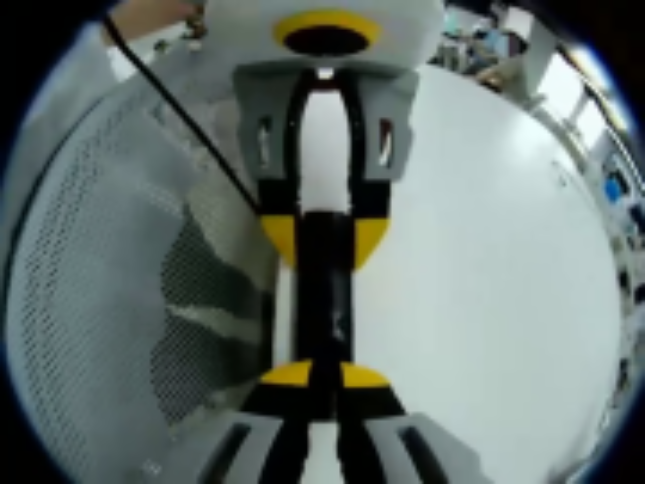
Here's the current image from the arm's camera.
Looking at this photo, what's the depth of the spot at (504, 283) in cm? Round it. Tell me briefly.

Roughly 16 cm.

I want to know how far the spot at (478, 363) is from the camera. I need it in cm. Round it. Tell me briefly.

Close to 13 cm.

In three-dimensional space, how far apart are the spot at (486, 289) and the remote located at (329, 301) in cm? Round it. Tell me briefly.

Best guess: 15 cm.

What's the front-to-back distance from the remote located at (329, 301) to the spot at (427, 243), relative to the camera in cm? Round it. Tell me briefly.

Close to 3 cm.

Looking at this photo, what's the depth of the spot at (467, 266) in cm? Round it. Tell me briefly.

I'd say 16 cm.

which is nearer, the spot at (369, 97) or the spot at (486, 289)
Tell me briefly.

The spot at (369, 97) is in front.

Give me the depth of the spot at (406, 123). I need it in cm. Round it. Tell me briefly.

It's 8 cm away.

